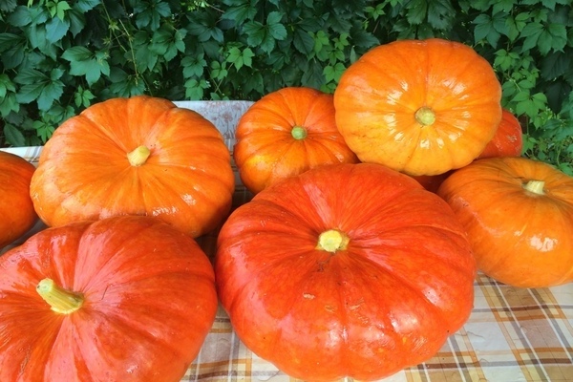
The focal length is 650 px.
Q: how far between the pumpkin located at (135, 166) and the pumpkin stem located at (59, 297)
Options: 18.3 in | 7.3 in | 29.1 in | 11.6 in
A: 11.6 in
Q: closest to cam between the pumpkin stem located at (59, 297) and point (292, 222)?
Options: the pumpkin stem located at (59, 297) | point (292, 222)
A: the pumpkin stem located at (59, 297)
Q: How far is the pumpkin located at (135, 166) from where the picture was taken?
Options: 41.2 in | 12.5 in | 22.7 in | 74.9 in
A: 41.2 in
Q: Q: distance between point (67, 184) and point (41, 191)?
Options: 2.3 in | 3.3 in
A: 2.3 in
